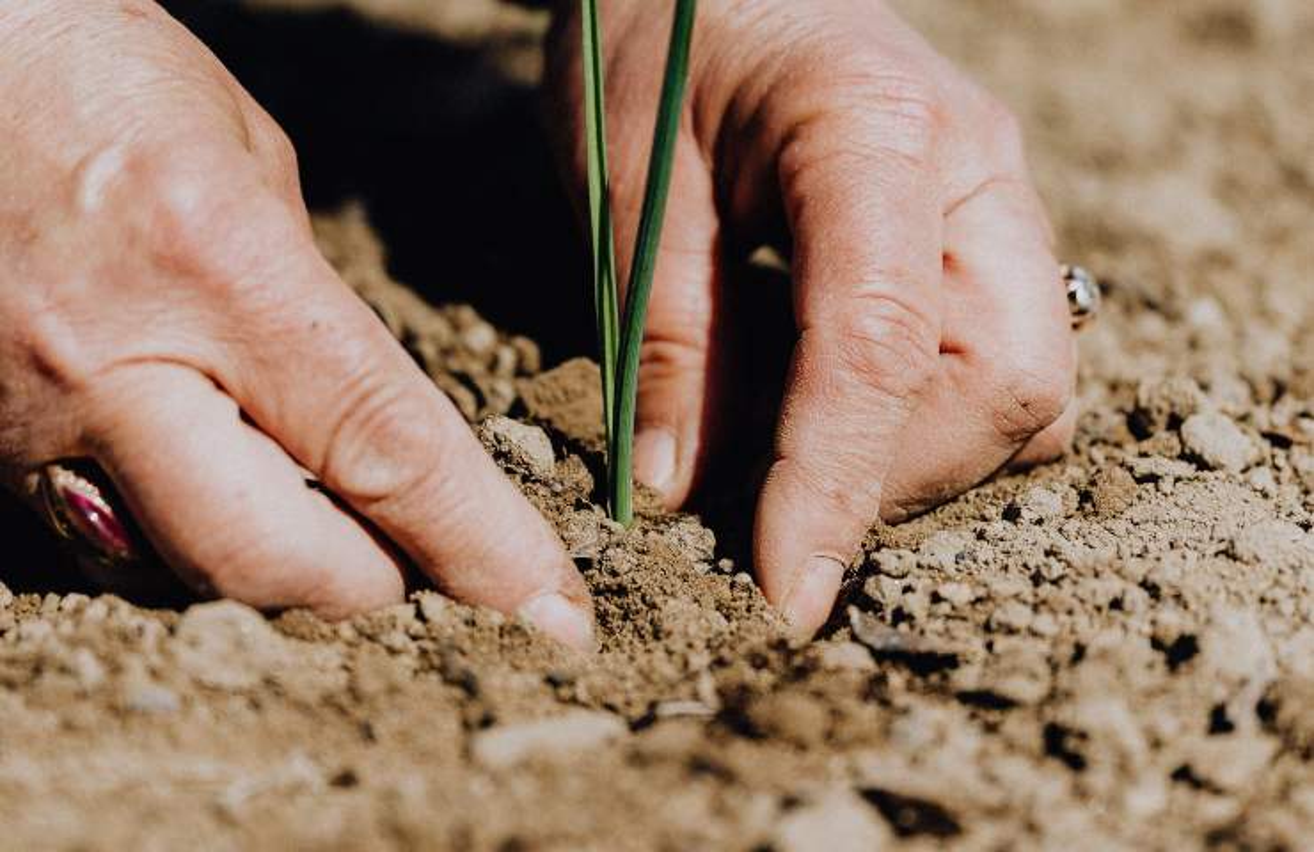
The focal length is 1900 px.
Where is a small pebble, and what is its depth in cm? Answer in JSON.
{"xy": [546, 739], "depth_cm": 24.2}
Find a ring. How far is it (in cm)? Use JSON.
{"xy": [86, 513], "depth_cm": 26.4}
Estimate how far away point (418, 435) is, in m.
0.262
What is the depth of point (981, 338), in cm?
30.5
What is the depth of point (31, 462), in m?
0.264
